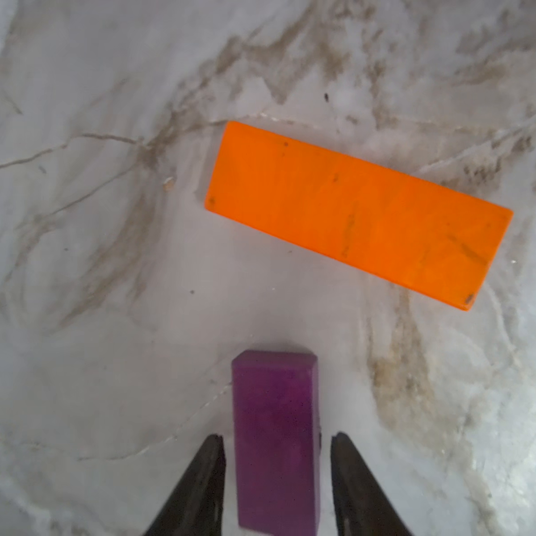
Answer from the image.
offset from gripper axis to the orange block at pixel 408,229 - 3.5 centimeters right / 6.2 centimeters up
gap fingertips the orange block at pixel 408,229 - 7.3 centimeters
